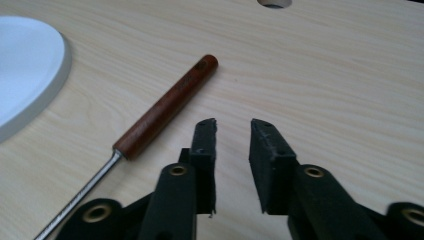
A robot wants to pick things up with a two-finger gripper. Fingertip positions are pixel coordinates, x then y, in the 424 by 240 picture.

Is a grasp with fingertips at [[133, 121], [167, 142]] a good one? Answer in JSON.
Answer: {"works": true}

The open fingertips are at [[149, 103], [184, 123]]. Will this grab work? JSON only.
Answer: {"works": true}

